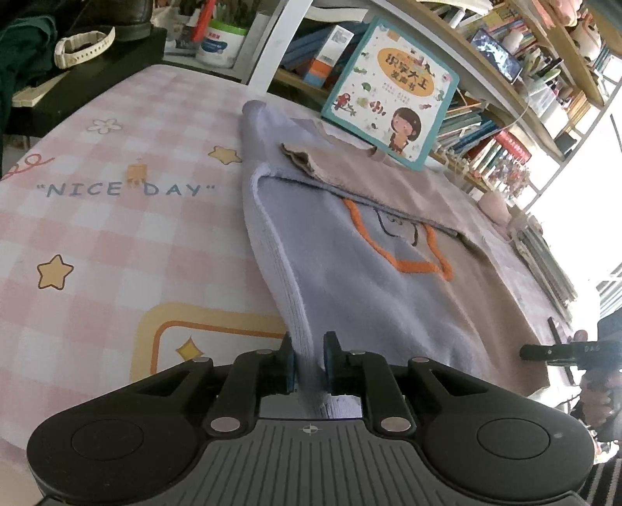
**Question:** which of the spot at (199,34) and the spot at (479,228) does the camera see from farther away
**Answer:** spot at (479,228)

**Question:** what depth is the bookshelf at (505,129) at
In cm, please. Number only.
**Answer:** 67.0

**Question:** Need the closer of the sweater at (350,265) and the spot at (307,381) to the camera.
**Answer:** spot at (307,381)

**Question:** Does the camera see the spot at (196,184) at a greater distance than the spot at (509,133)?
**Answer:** no

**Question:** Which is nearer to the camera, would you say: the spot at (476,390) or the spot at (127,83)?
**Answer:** spot at (476,390)

